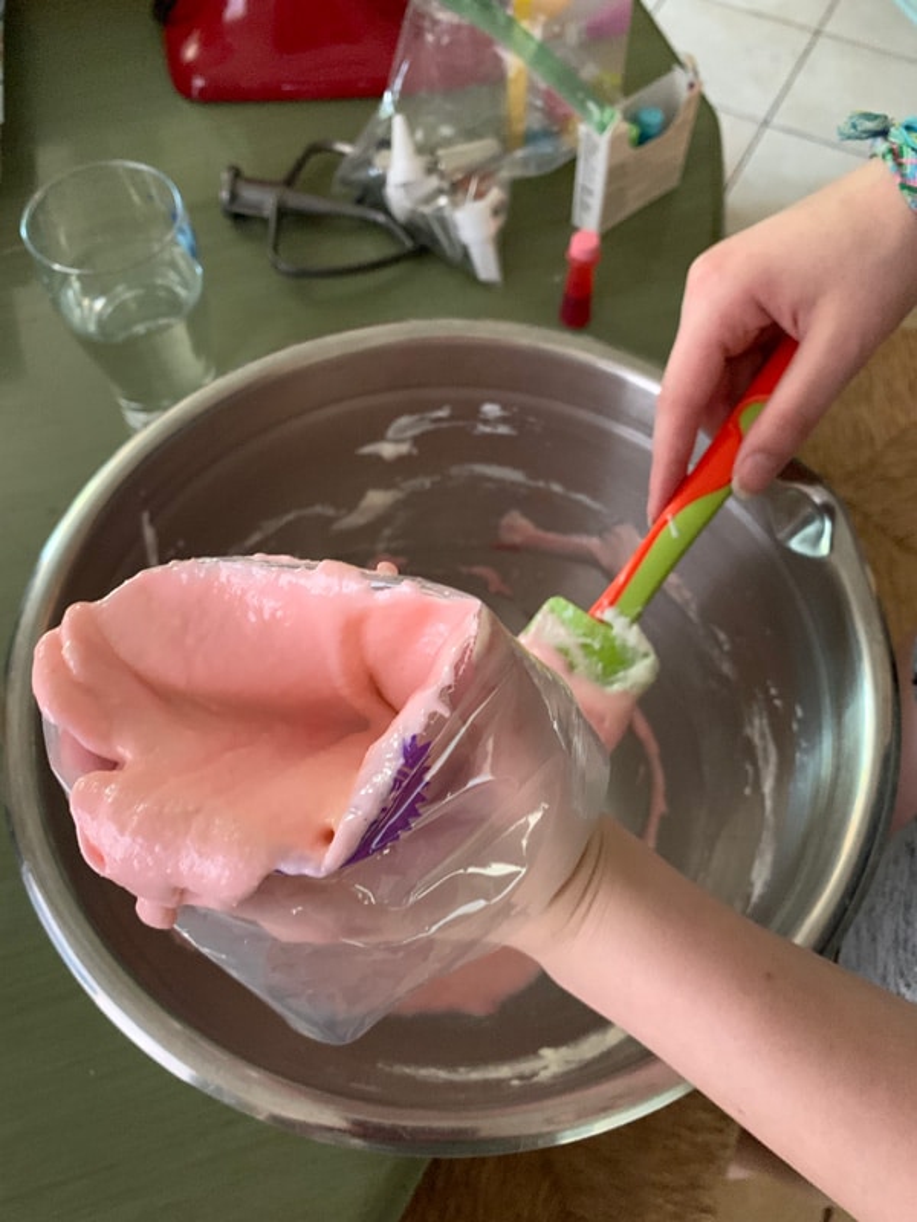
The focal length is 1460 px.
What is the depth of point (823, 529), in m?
0.596
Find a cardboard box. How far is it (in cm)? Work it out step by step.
Position in the image: (638, 164)
Edges: (576, 228), (696, 72)
Span in pixels = sqrt((696 - 576)**2 + (228 - 72)**2) = 197 px
True span ~ 9.4 cm
Distance from the camera = focal length * true span / span in pixels = 1460 * 9.4 / 197 = 69.7 cm
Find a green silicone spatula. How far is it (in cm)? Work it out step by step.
Position in the image: (651, 561)
Edges: (575, 674), (795, 341)
Span in pixels = sqrt((795 - 575)**2 + (674 - 341)**2) = 399 px
True span ~ 16.4 cm
Distance from the camera = focal length * true span / span in pixels = 1460 * 16.4 / 399 = 60.0 cm
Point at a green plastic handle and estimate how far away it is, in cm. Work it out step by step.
Position in the image: (691, 498)
Edges: (599, 617), (795, 342)
Span in pixels = sqrt((795 - 599)**2 + (617 - 342)**2) = 338 px
True span ~ 13.9 cm
Distance from the camera = focal length * true span / span in pixels = 1460 * 13.9 / 338 = 60.0 cm
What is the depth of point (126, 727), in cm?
42.1
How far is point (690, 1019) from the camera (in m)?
0.471
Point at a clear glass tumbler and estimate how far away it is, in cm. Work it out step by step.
Position in the image: (124, 280)
Edges: (81, 167), (173, 402)
Span in pixels = sqrt((173 - 81)**2 + (402 - 167)**2) = 252 px
True span ~ 11.6 cm
Distance from the camera = focal length * true span / span in pixels = 1460 * 11.6 / 252 = 67.2 cm
